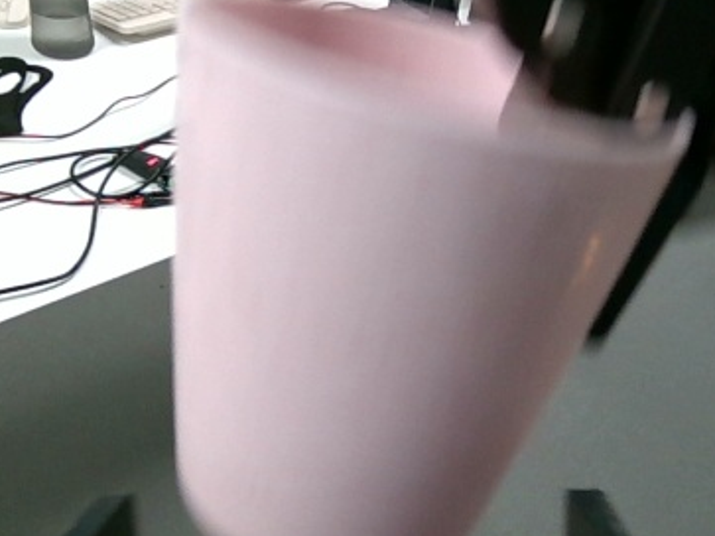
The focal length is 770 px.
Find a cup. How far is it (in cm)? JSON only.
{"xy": [396, 284], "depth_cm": 13.8}
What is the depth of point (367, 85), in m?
0.124
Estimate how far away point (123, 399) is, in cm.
61.5
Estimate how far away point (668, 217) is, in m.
0.165
